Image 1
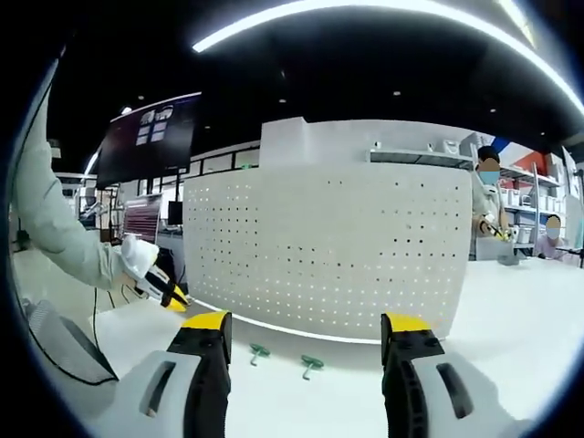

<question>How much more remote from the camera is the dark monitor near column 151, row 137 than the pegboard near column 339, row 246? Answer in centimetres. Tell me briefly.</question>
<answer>About 19.5 cm further away.</answer>
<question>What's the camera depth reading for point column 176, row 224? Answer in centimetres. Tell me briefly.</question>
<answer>243.4 cm.</answer>
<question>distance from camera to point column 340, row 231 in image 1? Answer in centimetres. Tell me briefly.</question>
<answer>35.4 cm, roughly.</answer>
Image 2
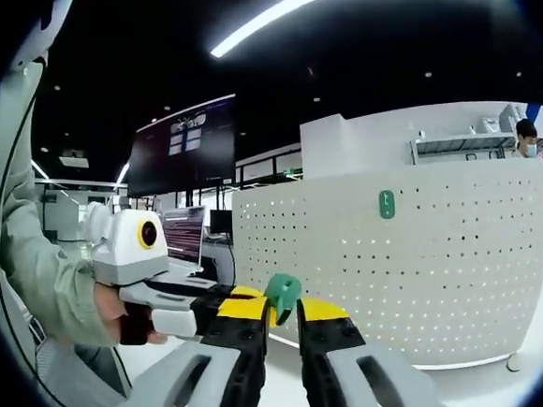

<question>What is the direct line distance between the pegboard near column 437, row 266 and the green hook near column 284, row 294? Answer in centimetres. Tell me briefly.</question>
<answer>approx 25.6 cm</answer>
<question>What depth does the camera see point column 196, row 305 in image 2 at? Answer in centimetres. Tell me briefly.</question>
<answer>The camera is 11.7 cm from point column 196, row 305 in image 2.</answer>
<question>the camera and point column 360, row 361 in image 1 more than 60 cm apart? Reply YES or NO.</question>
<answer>NO</answer>
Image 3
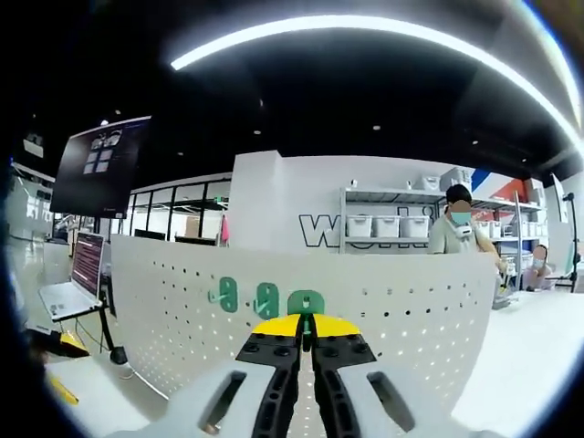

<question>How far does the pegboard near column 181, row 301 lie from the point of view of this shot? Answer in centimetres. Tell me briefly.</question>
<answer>Estimated at 22.1 cm.</answer>
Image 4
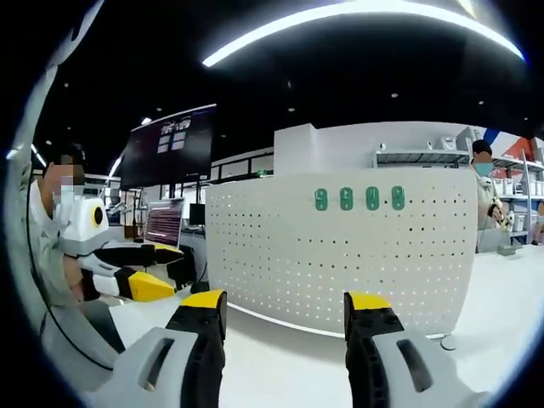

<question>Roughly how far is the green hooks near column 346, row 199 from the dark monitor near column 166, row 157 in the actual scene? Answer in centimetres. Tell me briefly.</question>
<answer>About 75.5 cm apart.</answer>
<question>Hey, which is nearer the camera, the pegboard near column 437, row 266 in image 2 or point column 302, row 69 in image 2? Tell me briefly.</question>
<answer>the pegboard near column 437, row 266 in image 2</answer>
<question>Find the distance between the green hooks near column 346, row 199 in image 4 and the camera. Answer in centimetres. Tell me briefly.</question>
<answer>The depth is 33.3 cm.</answer>
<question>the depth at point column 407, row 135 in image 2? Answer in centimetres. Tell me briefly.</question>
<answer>Depth: 212.7 cm.</answer>
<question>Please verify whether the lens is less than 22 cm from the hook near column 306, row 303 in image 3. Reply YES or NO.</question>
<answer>YES</answer>
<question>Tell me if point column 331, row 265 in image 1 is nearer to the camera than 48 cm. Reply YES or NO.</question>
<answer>YES</answer>
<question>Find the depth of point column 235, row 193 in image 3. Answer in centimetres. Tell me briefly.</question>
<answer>Depth: 281.7 cm.</answer>
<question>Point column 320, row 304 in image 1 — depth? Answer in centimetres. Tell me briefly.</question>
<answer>37.4 cm, roughly.</answer>
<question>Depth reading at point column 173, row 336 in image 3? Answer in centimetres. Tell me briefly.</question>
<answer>It's 21.9 cm away.</answer>
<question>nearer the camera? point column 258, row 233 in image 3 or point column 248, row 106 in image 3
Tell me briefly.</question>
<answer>Point column 248, row 106 in image 3 sits closer.</answer>
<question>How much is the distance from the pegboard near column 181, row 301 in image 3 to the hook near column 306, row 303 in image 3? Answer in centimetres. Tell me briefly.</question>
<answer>My estimate is 20.7 cm.</answer>
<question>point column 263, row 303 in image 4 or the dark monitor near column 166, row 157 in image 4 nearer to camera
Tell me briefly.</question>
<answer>That's point column 263, row 303 in image 4.</answer>
